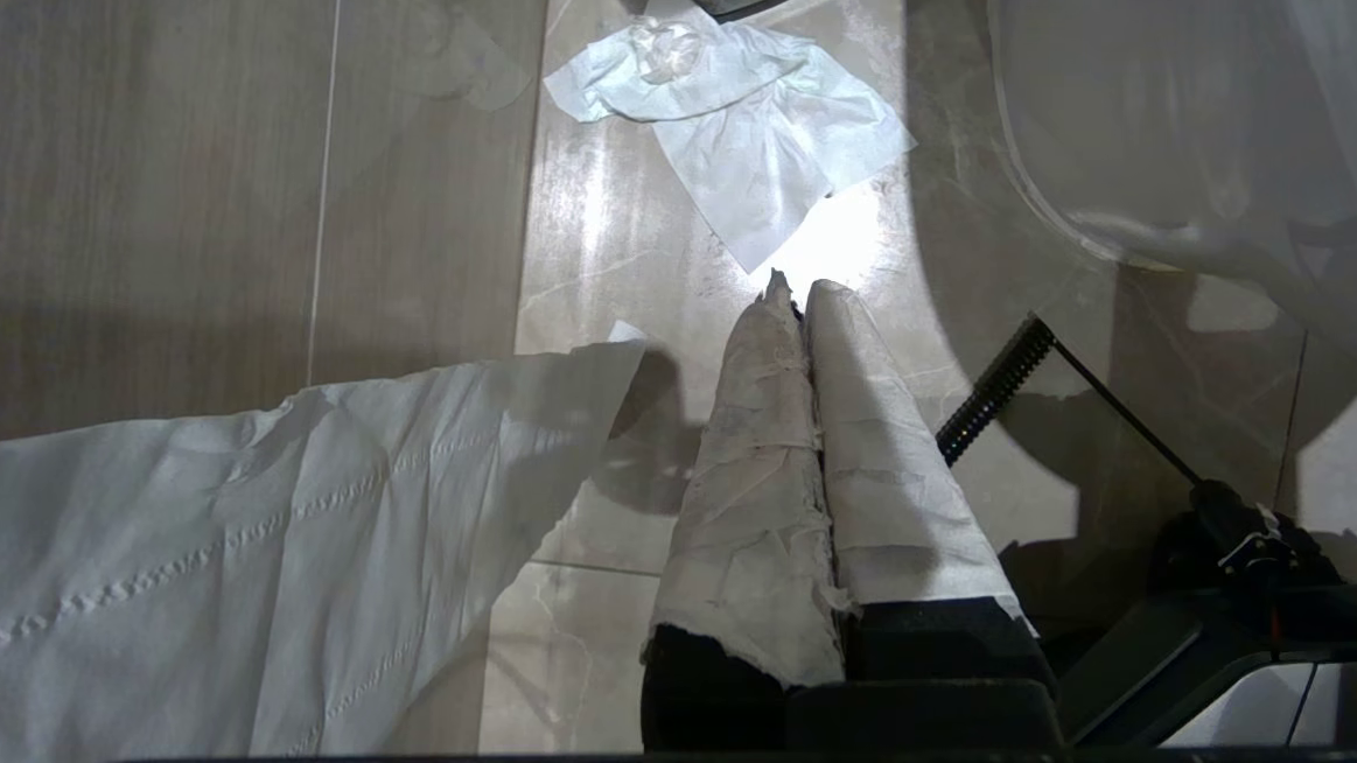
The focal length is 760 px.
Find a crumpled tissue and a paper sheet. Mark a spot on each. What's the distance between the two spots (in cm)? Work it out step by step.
Crumpled tissue: pixel (728, 120), depth ≈ 57.4 cm
Paper sheet: pixel (272, 531), depth ≈ 13.1 cm
Difference in the image plane ≈ 22.2 cm
Depth difference = 57.4 - 13.1 = 44.3 cm
Total distance = sqrt(difference in the image plane^2 + depth difference^2) = sqrt(22.2^2 + 44.3^2) = 49.6 cm
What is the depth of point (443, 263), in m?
0.441
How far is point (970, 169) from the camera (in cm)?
58.6
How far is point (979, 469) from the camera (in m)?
0.600
